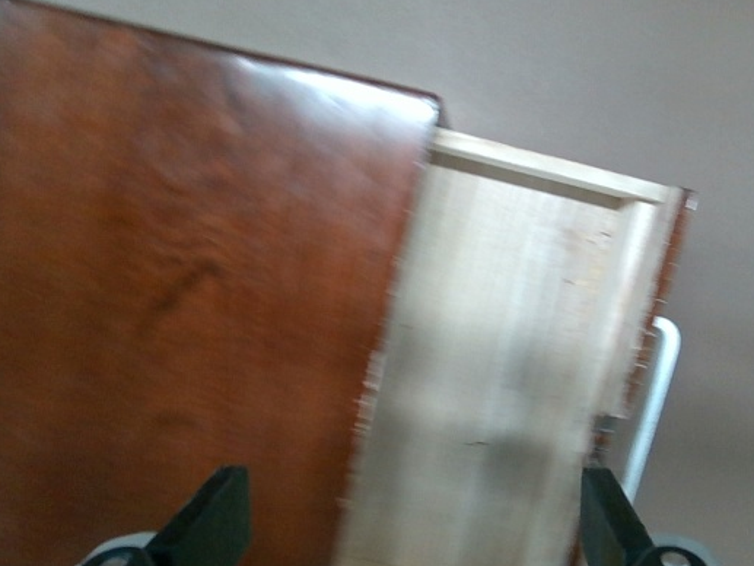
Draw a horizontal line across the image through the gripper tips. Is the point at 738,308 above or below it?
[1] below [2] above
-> 2
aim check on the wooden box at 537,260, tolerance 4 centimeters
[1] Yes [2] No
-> 2
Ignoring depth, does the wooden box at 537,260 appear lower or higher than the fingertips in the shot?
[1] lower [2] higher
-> 2
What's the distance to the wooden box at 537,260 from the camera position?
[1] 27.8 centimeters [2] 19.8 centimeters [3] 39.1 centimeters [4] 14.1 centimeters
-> 3
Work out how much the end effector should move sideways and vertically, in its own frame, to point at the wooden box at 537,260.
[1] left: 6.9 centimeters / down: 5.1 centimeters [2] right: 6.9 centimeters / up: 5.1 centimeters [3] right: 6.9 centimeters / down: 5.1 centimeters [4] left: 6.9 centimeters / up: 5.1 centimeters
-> 2
